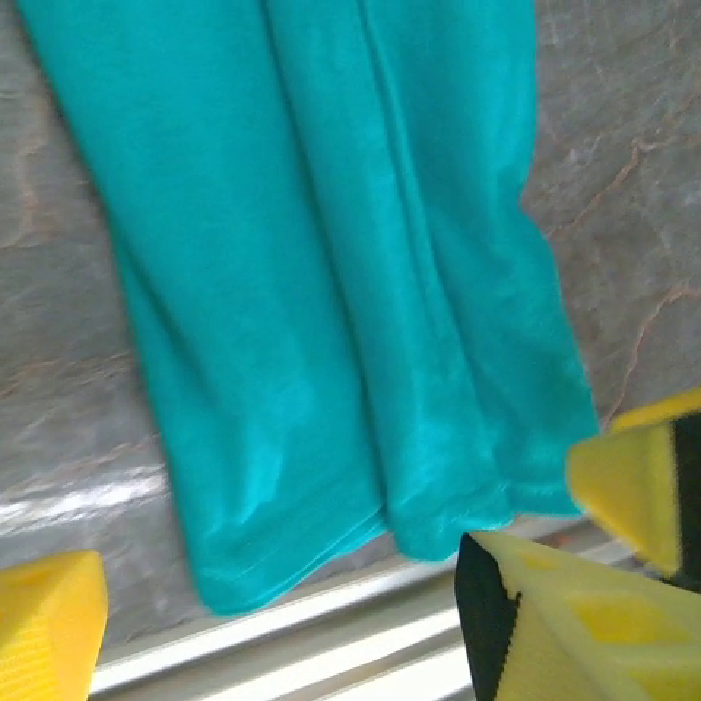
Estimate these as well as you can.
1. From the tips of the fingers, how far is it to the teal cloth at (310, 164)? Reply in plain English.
The Euclidean distance from the gripper fingertips to the teal cloth at (310, 164) is 11.6 centimetres.
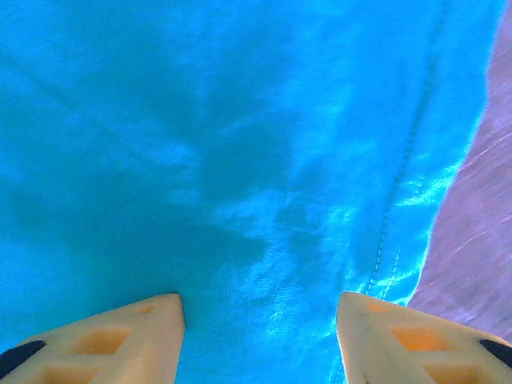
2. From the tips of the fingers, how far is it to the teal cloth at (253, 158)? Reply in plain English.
The Euclidean distance from the gripper fingertips to the teal cloth at (253, 158) is 4.4 centimetres.
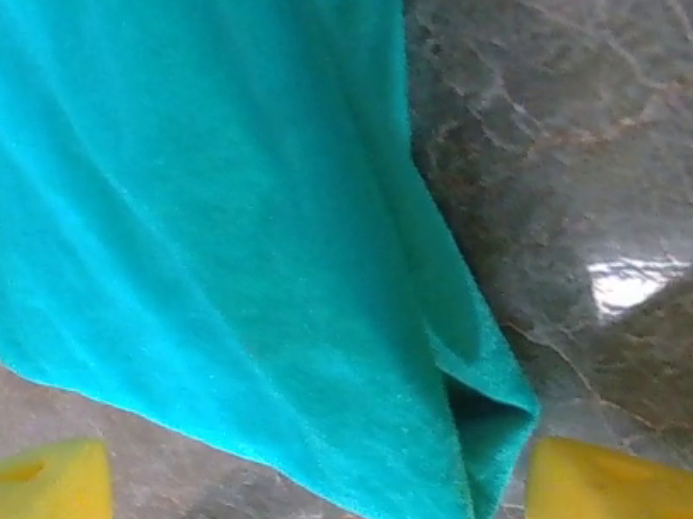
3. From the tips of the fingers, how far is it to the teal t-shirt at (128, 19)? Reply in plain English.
The Euclidean distance from the gripper fingertips to the teal t-shirt at (128, 19) is 6.6 centimetres.
